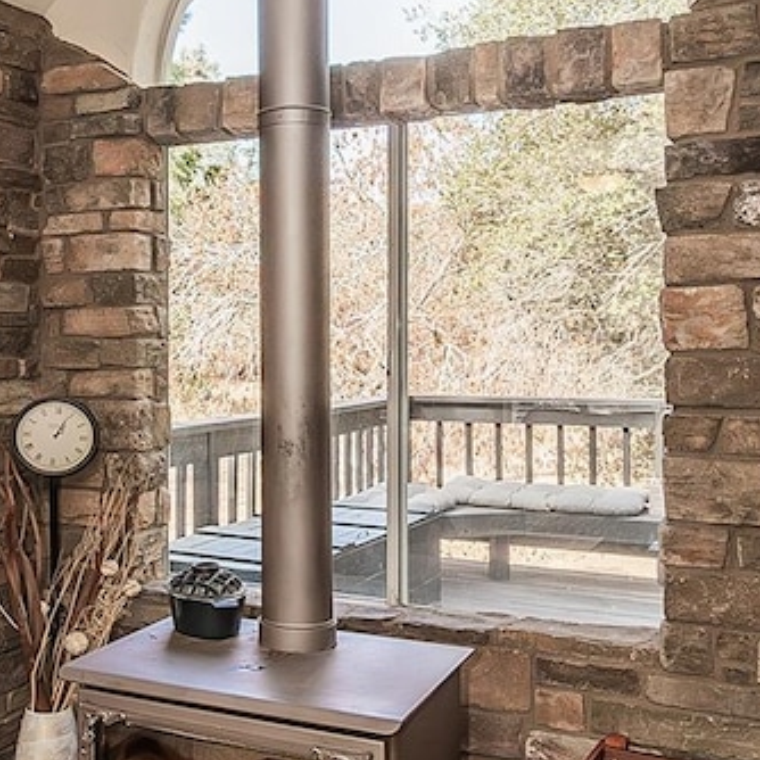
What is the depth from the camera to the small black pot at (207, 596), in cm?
261.5
